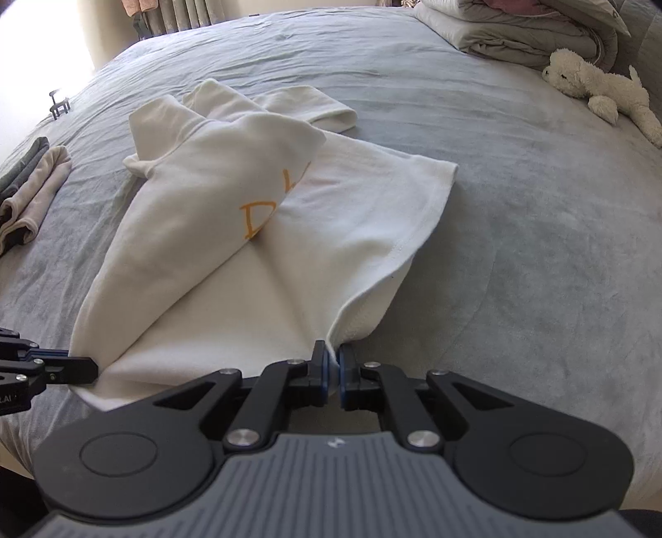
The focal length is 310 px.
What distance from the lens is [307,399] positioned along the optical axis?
0.295 ft

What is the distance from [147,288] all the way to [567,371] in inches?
10.98

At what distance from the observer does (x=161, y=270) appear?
0.162 meters

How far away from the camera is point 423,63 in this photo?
1.552ft

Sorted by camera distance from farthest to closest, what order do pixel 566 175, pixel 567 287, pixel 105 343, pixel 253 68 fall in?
pixel 253 68, pixel 566 175, pixel 567 287, pixel 105 343

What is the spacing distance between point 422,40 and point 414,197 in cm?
70.1

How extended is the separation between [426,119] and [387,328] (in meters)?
0.288

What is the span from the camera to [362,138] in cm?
31.6

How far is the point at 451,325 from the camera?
0.617 feet

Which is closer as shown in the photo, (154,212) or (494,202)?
(154,212)

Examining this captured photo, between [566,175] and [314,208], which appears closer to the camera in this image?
[314,208]

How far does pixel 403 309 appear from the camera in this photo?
198mm

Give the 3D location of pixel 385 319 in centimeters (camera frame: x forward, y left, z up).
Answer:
(19.4, -3.3, -2.9)

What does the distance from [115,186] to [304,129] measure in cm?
28.8

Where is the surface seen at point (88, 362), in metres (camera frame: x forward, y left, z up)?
(0.136, 0.148, -0.053)

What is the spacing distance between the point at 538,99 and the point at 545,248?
0.394m

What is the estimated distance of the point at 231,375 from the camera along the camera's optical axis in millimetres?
85

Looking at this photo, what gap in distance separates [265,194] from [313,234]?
40 millimetres

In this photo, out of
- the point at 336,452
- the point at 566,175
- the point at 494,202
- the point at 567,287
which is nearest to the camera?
the point at 336,452

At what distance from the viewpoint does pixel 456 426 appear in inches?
2.48

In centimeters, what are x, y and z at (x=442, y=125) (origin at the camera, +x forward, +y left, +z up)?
(33.4, -13.5, 18.5)

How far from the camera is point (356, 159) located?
0.218m

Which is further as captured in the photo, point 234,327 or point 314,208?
point 314,208
